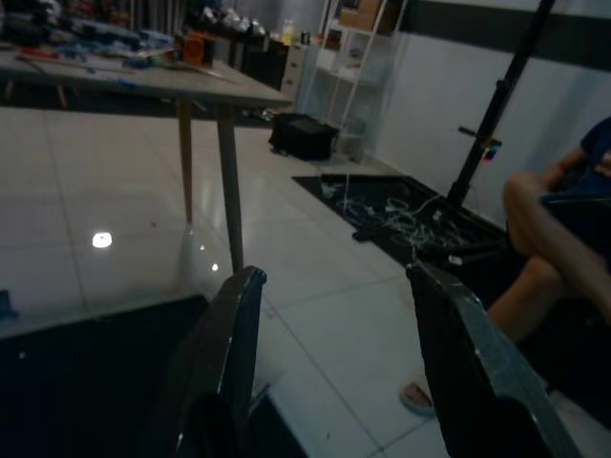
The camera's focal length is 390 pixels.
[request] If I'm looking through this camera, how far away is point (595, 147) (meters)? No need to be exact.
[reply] 1.32 m
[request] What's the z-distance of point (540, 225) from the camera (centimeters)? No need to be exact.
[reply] 101 cm
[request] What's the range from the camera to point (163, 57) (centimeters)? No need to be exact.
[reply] 104 cm
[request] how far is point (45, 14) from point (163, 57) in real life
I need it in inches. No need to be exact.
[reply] 12 in
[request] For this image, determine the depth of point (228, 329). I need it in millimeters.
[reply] 78 mm
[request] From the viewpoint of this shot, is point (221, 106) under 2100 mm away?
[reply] yes
